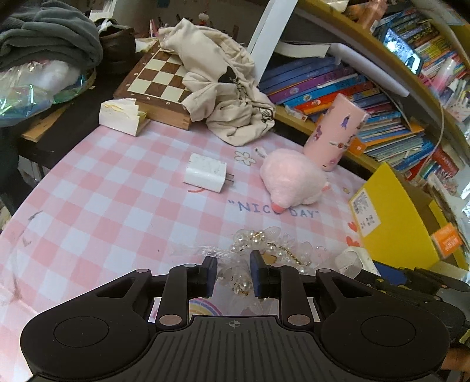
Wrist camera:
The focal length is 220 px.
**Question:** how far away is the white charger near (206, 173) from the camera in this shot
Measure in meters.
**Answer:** roughly 0.272 m

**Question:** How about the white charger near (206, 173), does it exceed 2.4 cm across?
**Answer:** yes

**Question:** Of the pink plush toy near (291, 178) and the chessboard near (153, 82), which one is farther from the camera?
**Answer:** the chessboard

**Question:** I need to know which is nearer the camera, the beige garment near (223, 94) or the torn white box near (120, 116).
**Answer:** the torn white box

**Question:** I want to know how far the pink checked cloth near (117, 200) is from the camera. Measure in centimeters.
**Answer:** roughly 22.6 cm

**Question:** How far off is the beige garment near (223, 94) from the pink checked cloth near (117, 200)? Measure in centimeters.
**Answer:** roughly 24.4 cm

